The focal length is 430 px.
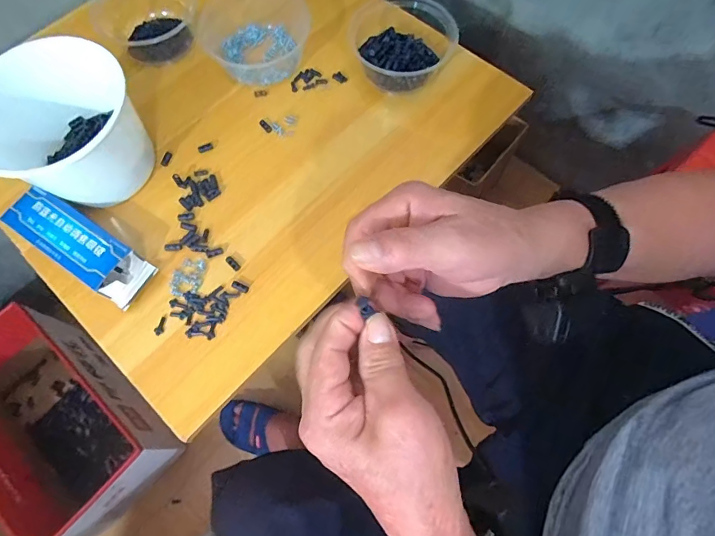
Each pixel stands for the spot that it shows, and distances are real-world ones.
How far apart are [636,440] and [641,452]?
1.3 cm

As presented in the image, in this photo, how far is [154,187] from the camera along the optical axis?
1.713 feet

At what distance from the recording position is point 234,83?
572 mm

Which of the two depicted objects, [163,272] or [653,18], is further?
[653,18]

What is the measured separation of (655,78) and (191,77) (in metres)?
0.79

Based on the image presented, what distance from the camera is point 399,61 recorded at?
1.760ft

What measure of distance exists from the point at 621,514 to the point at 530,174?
38.53 inches

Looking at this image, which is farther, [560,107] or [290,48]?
[560,107]

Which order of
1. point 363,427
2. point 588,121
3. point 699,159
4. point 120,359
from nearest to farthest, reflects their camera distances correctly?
1. point 363,427
2. point 120,359
3. point 699,159
4. point 588,121

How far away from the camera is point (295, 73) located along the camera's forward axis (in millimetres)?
583

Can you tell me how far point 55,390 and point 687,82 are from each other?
4.453 feet

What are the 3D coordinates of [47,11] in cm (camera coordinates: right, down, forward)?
(-45.7, -37.8, 63.1)

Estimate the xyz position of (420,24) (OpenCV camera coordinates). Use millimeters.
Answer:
(87, -342, 604)

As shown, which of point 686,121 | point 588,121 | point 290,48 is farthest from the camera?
point 588,121

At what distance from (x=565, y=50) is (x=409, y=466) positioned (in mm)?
874

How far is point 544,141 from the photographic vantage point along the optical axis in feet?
3.31

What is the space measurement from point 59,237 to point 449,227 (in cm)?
43.5

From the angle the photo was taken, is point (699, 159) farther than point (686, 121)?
No

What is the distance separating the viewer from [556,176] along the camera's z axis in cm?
108.6

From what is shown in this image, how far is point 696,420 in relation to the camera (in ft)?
0.92

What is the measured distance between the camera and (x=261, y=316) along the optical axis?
46.8cm

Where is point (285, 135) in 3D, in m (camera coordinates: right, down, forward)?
(-0.092, -0.168, 0.543)

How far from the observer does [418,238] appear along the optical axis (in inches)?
9.25
